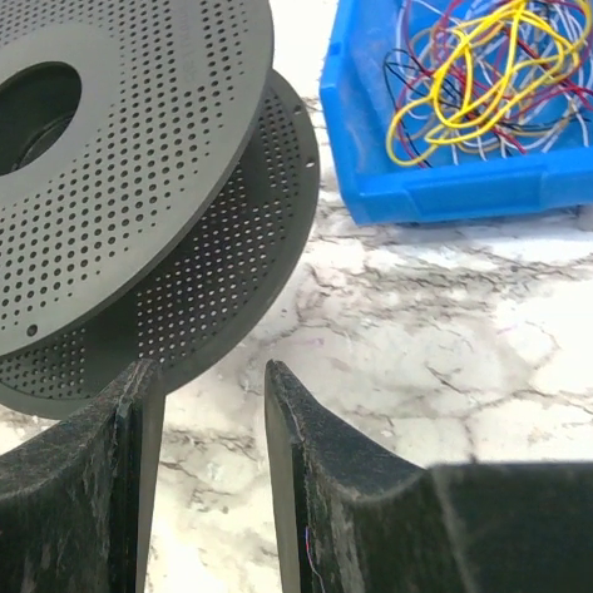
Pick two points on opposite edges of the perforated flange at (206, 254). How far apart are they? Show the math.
Actual size ≈ 15.4 cm
Endpoints: (42, 415), (317, 147)
Apparent size = sqrt((317 - 42)^2 + (415 - 147)^2) = 384 px
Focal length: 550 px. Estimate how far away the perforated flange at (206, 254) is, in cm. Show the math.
Depth = focal length * actual size / apparent size = 550 * 15.4 / 384 = 22.1 cm
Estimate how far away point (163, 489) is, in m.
0.371
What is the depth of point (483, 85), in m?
0.363
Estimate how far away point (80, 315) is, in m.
0.149
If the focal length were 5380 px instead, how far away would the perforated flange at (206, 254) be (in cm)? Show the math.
Depth = focal length * actual size / apparent size = 5380 * 15.4 / 384 = 215.8 cm
